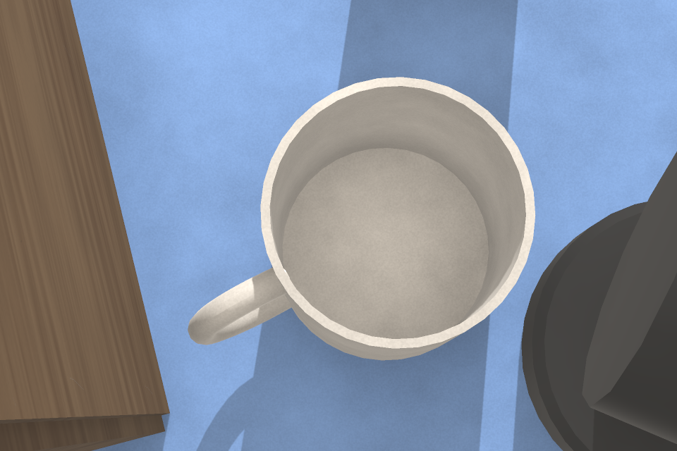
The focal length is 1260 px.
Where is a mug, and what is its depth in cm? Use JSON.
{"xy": [386, 223], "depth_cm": 50.7}
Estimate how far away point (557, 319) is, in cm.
47.1
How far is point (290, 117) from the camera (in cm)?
51.7
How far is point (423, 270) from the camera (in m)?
0.504
